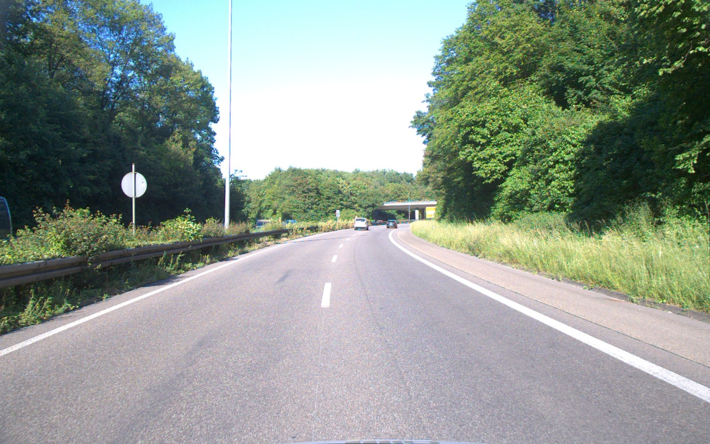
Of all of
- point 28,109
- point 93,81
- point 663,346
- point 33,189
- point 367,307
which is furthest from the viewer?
point 93,81

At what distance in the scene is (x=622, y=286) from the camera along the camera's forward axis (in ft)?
45.2

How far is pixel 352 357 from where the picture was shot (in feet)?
22.2

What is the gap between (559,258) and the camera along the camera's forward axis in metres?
18.0

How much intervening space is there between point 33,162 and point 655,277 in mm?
41495

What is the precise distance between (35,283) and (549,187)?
78.7 ft

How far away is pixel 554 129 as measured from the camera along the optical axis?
1132 inches

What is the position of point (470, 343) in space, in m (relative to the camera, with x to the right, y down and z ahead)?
(1.41, 1.54, 7.72)

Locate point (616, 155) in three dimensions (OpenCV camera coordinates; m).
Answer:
(9.88, -2.30, 23.09)

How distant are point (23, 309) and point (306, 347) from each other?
184 inches

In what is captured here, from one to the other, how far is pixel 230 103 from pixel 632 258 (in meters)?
22.3

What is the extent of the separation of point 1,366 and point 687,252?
42.7 ft

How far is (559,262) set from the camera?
59.4 ft

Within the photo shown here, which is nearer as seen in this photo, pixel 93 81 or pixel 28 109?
pixel 28 109

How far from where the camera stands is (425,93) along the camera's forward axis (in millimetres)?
61698

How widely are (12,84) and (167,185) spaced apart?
23.5 metres

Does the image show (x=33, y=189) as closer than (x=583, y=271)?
No

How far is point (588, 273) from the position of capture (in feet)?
51.0

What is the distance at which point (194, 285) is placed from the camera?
1383 cm

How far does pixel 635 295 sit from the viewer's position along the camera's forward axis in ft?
42.3

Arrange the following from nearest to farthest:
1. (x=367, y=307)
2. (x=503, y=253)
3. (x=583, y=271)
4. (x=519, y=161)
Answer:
(x=367, y=307) < (x=583, y=271) < (x=503, y=253) < (x=519, y=161)

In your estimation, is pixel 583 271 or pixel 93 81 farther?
pixel 93 81

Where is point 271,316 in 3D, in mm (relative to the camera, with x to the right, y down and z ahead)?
(-1419, 1479, 9449)
